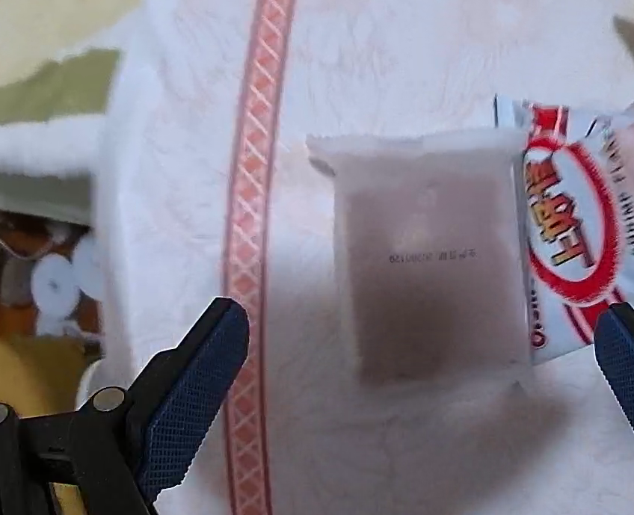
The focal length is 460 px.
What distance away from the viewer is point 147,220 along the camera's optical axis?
18.8cm

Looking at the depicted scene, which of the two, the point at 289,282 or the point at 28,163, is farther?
the point at 28,163

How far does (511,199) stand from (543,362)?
7.5 cm

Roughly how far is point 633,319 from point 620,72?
6.89 inches

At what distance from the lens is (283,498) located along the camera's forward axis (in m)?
0.176

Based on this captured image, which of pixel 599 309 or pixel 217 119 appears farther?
pixel 217 119

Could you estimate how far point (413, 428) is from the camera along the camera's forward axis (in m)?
0.177

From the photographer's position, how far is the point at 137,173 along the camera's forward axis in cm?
19.0

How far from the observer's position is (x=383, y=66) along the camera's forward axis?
19.3 cm

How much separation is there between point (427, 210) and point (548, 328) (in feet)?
0.224

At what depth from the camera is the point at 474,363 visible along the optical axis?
6.05 inches

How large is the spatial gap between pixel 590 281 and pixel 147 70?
0.210 m

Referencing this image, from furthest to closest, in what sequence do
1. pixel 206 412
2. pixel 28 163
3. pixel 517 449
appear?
pixel 28 163 > pixel 517 449 > pixel 206 412

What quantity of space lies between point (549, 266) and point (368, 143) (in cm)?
8.3

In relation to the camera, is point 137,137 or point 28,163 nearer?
point 137,137

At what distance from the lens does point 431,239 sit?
0.506ft

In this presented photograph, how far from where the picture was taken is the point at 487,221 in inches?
6.12

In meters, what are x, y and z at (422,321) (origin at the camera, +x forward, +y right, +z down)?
(0.153, 0.035, 0.022)

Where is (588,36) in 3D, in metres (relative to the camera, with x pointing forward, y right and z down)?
(0.192, 0.142, -0.116)

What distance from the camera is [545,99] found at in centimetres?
18.9

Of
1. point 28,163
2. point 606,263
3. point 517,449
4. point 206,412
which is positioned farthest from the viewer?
point 28,163

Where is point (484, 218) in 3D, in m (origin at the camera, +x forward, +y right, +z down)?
(0.155, 0.059, -0.013)

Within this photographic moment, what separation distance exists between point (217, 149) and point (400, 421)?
0.443 ft
